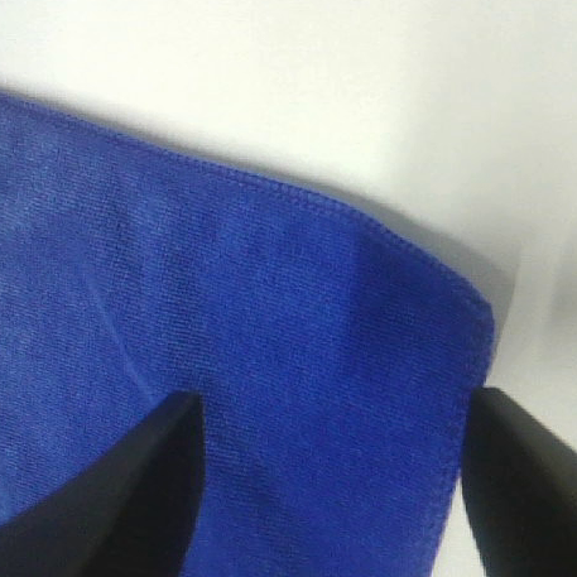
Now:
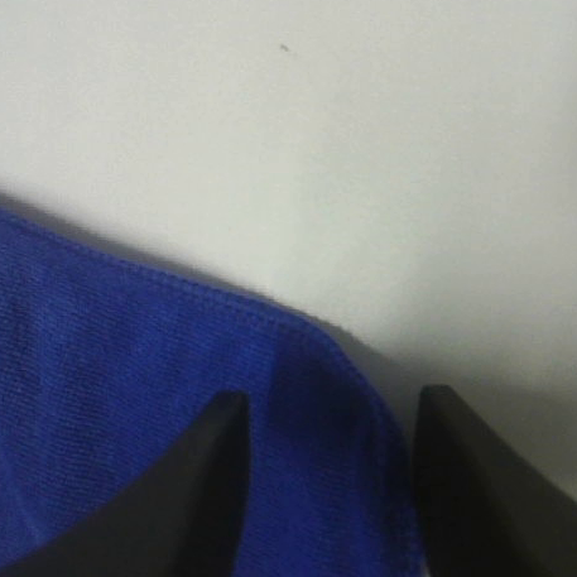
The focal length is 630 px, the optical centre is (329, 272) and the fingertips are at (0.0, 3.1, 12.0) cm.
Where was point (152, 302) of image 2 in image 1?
[232, 195]
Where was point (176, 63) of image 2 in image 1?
out of view
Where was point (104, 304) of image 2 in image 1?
[191, 201]
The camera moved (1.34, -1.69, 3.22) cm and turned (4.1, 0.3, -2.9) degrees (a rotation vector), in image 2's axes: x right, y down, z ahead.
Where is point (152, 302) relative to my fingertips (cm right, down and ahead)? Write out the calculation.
Match in image 1: (232, 195)
Lens distortion: small
With the camera's turn undone = (232, 195) rotated by (-4.1, -0.3, 2.9) degrees = (232, 236)
Parallax in x = 232 − 152 = 80 px
Pixels from centre = 232 − 329 = -97 px
Depth = (focal length × move right − pixels from centre × move ahead) ÷ parallax = (630 × 1.34 − (-97) × 3.22) ÷ 80 = (844.2 − (-312.34)) ÷ 80 = 1156.54 ÷ 80 = 14.5 cm
Right of the camera = (x − centre x) × depth ÷ focal length = (152 − 329) × 14.5 ÷ 630 = -4.1 cm
Down from the camera = (y − centre y) × depth ÷ focal length = (302 − 272) × 14.5 ÷ 630 = 0.7 cm
From the fingertips = (right, down, depth) − fingertips = (-4.1, 0.7, 14.5) − (0.0, 3.1, 12.0) = (-4.1, -2.4, 2.5) cm
Is that point where the fingertips would close? no
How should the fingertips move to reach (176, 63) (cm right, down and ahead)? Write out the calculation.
Match in image 1: out of view, so can't triangulate
Depth by eye ≈ 13.7 cm
Right of the camera = (x − centre x) × depth ÷ focal length = (176 − 329) × 13.7 ÷ 630 = -3.3 cm
Down from the camera = (y − centre y) × depth ÷ focal length = (63 − 272) × 13.7 ÷ 630 = -4.5 cm
From the fingertips = (right, down, depth) − fingertips = (-3.3, -4.5, 13.7) − (0.0, 3.1, 12.0) = (-3.3, -7.6, 1.7) cm
Is that point where the fingertips would close? no
